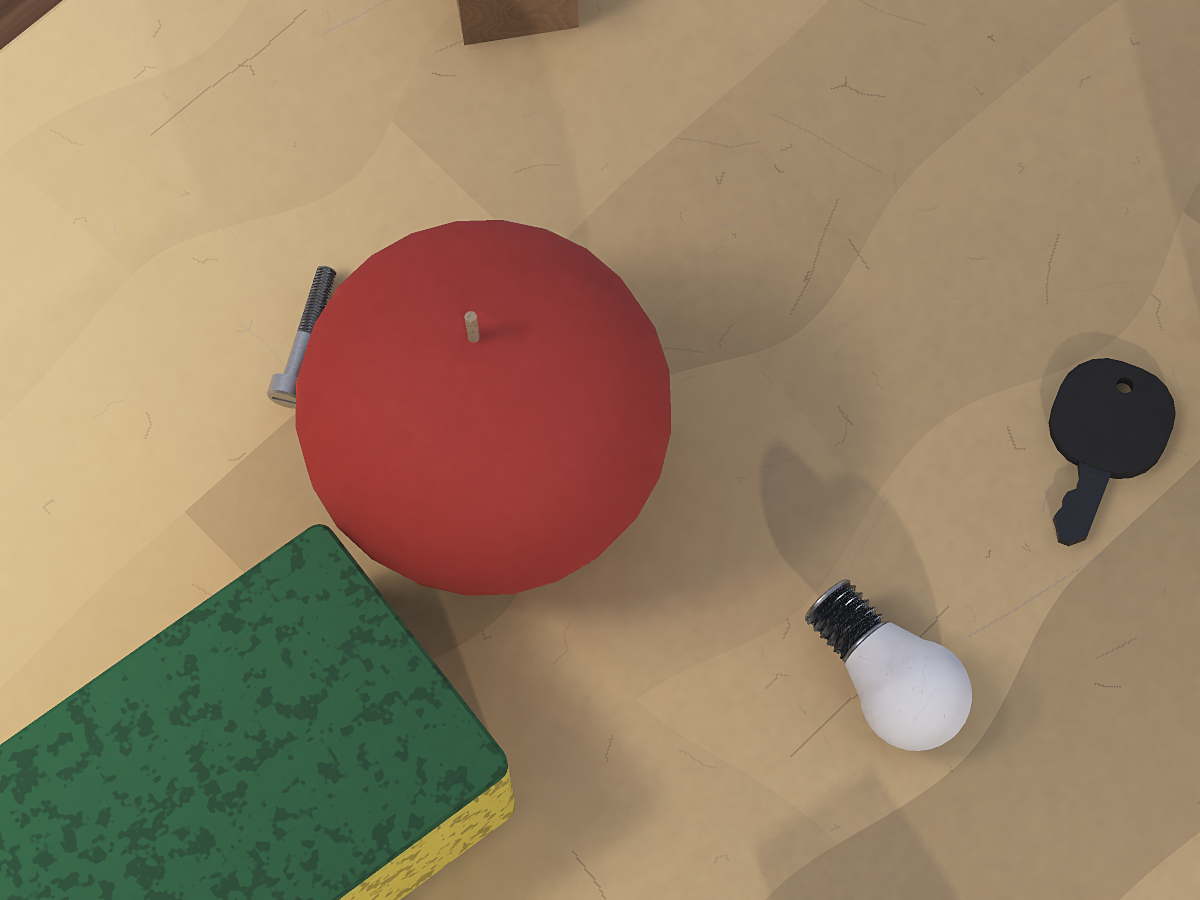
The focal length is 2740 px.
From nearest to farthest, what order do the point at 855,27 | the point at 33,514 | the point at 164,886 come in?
the point at 164,886
the point at 33,514
the point at 855,27

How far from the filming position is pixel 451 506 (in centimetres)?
56.9

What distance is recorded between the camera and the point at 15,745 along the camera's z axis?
575 mm

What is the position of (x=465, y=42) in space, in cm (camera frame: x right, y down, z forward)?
(-3.3, -10.1, 68.0)

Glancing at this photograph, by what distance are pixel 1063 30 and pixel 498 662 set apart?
214 millimetres

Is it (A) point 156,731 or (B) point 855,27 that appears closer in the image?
(A) point 156,731

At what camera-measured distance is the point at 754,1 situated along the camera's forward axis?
2.247 ft

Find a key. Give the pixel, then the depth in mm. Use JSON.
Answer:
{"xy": [1106, 434], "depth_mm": 636}

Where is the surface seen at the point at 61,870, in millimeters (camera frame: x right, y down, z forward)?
(-111, 87, 565)

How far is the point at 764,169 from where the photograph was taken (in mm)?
667

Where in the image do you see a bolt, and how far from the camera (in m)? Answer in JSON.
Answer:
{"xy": [312, 309], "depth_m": 0.648}

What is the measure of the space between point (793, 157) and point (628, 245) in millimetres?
47

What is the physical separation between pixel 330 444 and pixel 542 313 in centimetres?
5.3

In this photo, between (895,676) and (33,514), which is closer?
(895,676)

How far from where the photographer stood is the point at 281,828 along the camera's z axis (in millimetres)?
567

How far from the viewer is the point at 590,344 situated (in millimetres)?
574

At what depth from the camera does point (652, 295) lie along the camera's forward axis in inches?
25.80

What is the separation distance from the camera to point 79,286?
0.66 metres

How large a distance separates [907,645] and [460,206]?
15.8 cm
